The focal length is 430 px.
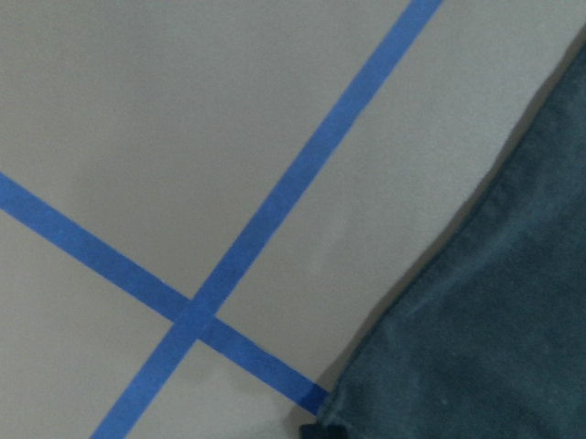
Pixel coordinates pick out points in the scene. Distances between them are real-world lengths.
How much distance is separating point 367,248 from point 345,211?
1.6cm

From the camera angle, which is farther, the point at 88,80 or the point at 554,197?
the point at 554,197

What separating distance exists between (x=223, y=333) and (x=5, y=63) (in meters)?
0.119

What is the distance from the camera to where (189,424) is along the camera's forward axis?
153mm

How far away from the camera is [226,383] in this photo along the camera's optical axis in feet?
0.508

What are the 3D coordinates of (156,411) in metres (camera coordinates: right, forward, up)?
(-0.049, 0.152, -0.067)

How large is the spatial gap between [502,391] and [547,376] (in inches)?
0.80

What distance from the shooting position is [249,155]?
6.08 inches

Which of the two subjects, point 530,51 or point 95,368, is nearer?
point 95,368

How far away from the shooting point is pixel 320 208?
0.520 ft

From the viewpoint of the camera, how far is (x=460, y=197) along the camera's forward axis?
0.547ft

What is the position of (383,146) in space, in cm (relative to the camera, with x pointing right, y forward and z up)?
(3.4, 16.2, 2.9)

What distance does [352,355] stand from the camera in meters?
0.161

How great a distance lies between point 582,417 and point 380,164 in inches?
5.30

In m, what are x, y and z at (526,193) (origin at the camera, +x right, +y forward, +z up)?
(0.091, 0.166, 0.011)

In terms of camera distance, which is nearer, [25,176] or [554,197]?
[25,176]

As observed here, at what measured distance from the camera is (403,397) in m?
0.163

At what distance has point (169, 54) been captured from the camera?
150 millimetres

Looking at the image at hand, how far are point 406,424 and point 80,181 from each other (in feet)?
0.493

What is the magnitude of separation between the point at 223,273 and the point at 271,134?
53mm

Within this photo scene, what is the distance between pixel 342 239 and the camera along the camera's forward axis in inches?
6.30
